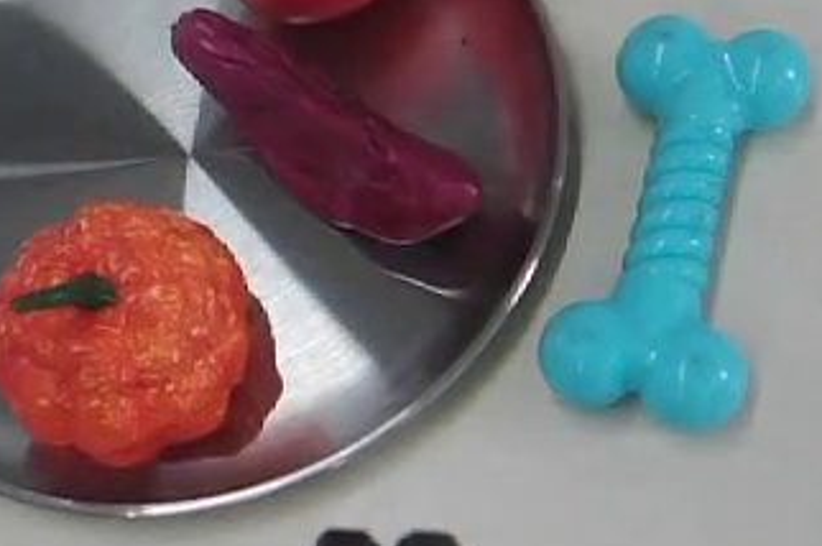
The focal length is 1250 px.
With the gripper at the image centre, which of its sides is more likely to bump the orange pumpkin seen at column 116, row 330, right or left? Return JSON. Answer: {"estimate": "left"}
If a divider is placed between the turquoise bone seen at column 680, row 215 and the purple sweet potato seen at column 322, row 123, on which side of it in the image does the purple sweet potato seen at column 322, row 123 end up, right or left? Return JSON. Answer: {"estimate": "left"}
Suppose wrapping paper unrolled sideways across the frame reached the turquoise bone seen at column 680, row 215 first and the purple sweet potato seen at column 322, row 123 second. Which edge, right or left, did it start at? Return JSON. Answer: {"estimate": "right"}
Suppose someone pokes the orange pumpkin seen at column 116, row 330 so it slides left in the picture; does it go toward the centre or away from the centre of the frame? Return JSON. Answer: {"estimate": "away from the centre"}
